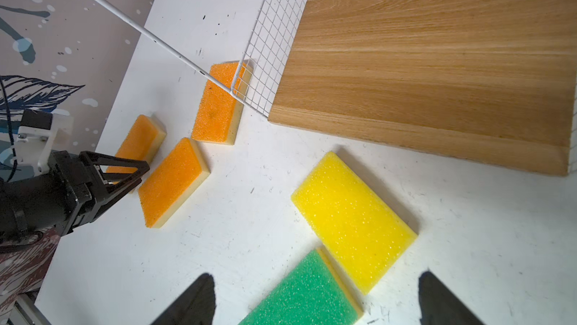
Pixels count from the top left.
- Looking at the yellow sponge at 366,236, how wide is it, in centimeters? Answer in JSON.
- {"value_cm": 7}
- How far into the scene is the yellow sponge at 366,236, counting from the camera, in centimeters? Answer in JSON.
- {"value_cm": 22}
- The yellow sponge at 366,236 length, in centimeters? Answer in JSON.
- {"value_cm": 11}
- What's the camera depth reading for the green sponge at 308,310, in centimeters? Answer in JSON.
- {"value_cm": 23}
